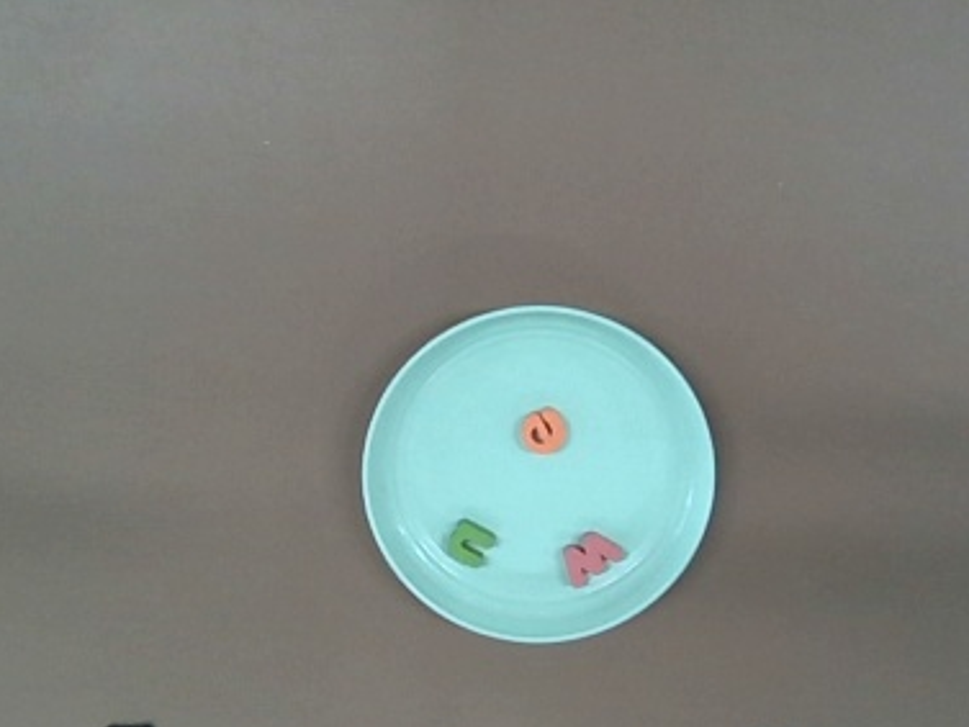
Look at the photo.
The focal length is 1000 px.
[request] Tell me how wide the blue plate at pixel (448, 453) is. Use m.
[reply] 0.198 meters
